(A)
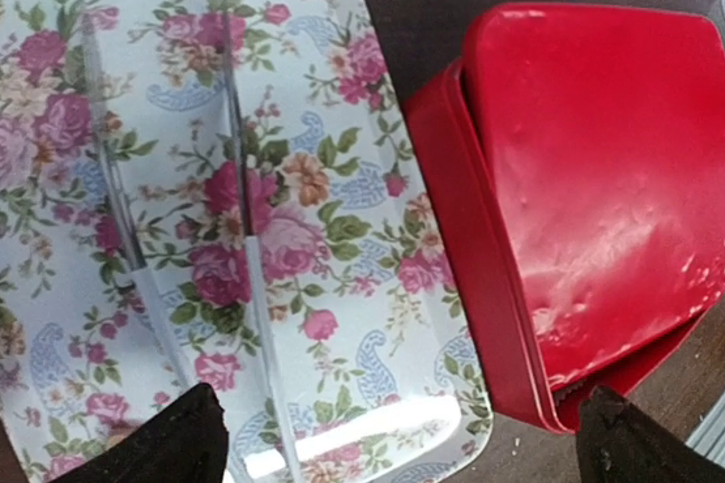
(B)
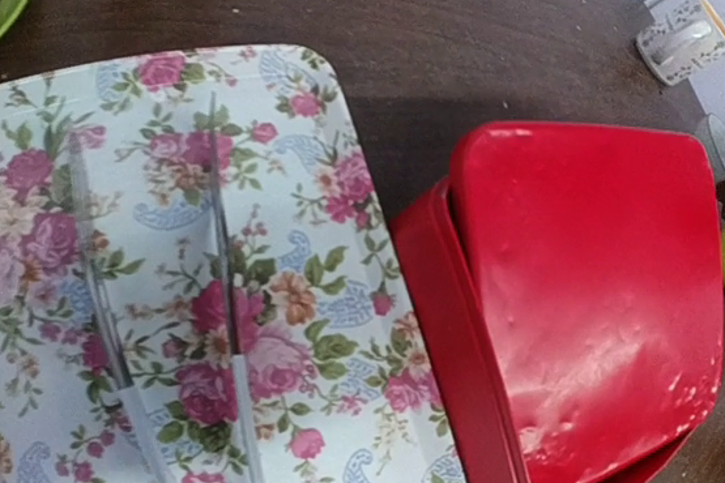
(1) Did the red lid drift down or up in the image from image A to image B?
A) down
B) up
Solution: A
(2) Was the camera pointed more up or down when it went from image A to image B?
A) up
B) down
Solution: A
